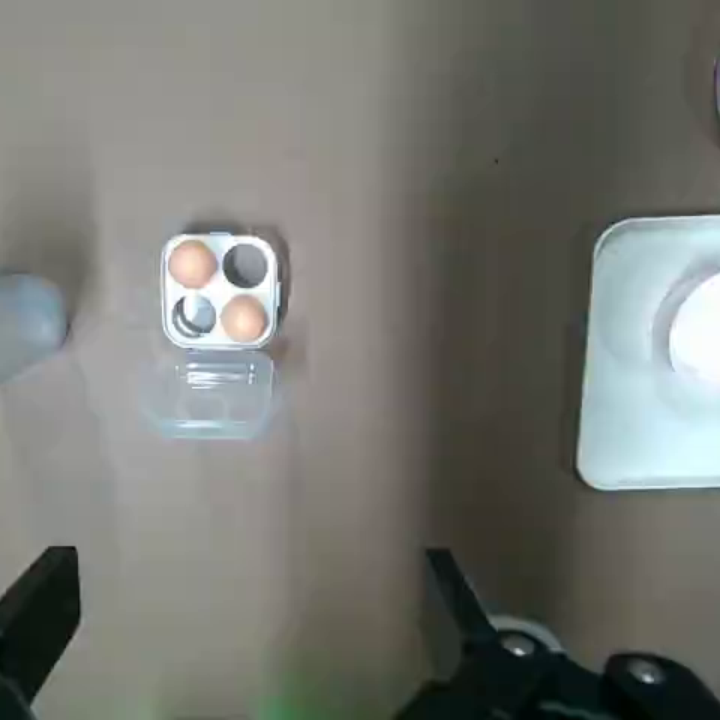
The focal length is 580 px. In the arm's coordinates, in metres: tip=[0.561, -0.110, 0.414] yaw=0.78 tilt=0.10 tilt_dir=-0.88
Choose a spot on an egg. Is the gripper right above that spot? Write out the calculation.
Egg: at (192, 264)
Spot straight below the gripper: (286, 326)
Error right in the image ≈ -0.079 m
Error up in the image ≈ 0.061 m
Image right, in the arm's axes = (cos(yaw), sin(yaw)) = (cos(0.78), sin(0.78)) = (0.711, 0.703)
Image up, in the arm's axes = (-sin(yaw), cos(yaw)) = (-0.703, 0.711)
Move = error right · image right + error up · image up = -0.079 · (0.711, 0.703) + 0.061 · (-0.703, 0.711) = (-0.099, -0.012) m
Target = tip + move = (0.561, -0.110) + (-0.099, -0.012) = (0.462, -0.122) m
Length of the move = √((-0.099)² + (-0.012)²) = 0.100 m
Lined up (within 0.02 m)? 0.100 ≥ 0.02, so no
